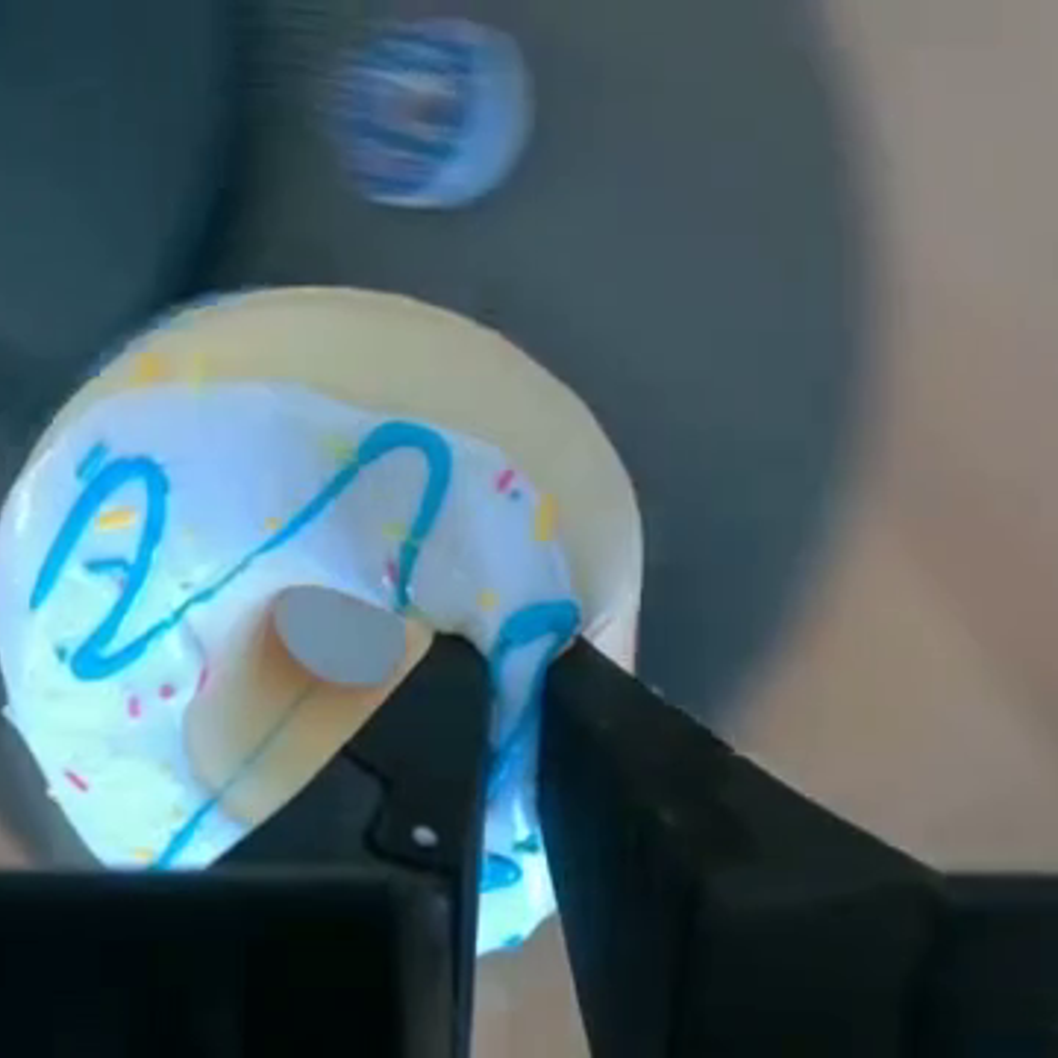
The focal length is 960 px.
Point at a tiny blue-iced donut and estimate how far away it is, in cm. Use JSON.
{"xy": [433, 116], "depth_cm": 24.2}
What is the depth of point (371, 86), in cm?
25.0
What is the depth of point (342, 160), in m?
0.28
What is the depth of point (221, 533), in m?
0.11
